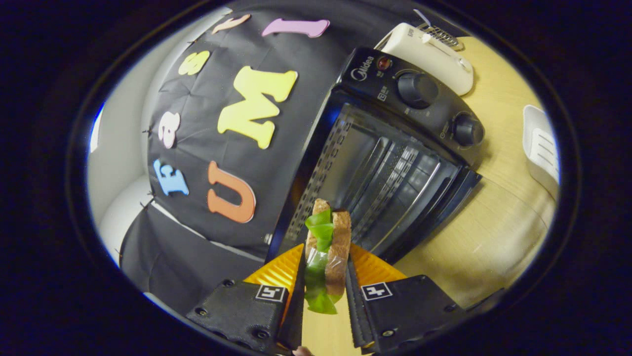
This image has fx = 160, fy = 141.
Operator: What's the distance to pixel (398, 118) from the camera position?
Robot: approximately 11.4 cm
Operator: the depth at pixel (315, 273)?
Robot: approximately 9.9 cm
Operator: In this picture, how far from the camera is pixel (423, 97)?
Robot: approximately 8.5 cm
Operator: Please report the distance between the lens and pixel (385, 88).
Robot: approximately 9.6 cm
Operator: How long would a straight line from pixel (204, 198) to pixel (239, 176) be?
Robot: approximately 30.3 cm
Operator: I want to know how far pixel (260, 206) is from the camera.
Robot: approximately 71.1 cm
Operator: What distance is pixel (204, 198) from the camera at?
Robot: approximately 70.0 cm
